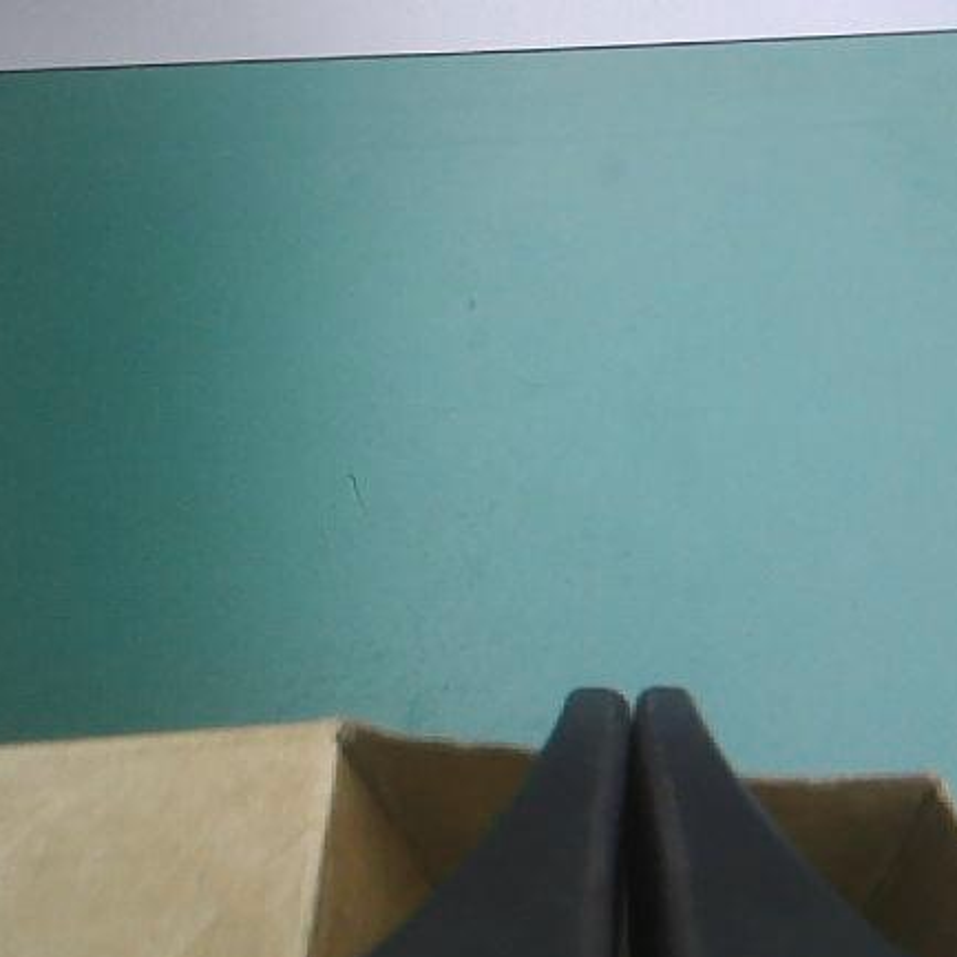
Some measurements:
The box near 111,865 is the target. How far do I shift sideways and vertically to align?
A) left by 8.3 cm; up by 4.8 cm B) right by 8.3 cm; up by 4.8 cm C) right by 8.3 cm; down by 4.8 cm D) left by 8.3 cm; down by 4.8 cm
D)

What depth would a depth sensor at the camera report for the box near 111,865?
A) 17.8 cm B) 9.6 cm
A)

